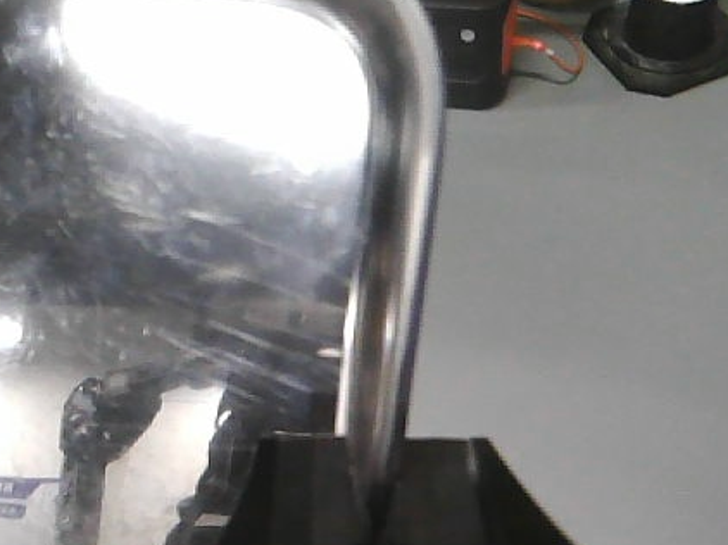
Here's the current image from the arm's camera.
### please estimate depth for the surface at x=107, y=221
17 cm

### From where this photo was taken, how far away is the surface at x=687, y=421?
132 cm

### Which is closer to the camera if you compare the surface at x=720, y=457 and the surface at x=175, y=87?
The surface at x=175, y=87

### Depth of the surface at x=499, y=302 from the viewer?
133 cm

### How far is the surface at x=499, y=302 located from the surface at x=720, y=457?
40 cm

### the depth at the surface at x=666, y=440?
130 cm

